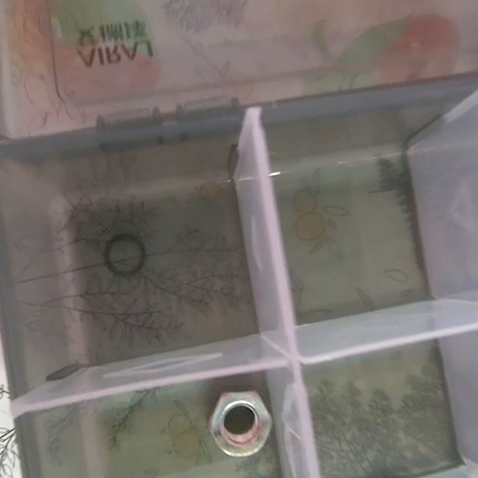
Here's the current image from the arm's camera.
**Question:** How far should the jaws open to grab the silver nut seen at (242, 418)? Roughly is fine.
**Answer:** 2 centimeters

